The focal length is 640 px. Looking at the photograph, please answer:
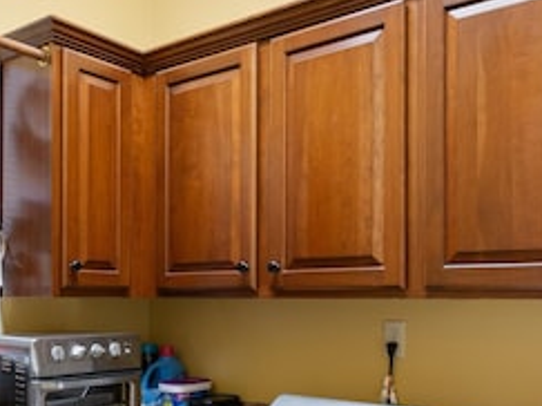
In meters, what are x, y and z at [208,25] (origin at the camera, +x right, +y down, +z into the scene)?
(-0.25, -0.69, 2.69)

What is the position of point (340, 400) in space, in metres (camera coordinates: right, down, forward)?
(0.22, 0.64, 2.00)

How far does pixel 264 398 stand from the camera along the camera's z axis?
7.51ft

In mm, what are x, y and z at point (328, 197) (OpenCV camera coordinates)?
(163, -7, 1823)

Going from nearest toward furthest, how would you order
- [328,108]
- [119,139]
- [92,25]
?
[328,108] → [119,139] → [92,25]

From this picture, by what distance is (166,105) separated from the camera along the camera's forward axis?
2246 mm

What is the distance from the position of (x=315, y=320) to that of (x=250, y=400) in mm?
422

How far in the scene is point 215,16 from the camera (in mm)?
2673

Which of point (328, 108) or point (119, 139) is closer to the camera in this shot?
point (328, 108)

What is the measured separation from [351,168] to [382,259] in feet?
0.89

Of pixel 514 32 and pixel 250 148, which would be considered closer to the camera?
pixel 514 32

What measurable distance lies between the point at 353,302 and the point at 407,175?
0.58 meters

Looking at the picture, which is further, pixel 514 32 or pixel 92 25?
pixel 92 25

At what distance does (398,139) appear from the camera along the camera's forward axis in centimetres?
171

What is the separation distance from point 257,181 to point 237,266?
0.87ft

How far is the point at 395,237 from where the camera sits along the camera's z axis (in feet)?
5.51

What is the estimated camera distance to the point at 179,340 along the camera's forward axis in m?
2.57

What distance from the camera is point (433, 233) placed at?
162cm

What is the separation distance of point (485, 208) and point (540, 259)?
177mm

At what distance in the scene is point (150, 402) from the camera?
2249 mm

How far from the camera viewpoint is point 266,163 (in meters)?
1.97

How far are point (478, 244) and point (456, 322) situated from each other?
0.44 m

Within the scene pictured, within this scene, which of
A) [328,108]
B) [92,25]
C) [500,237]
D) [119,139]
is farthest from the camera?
[92,25]
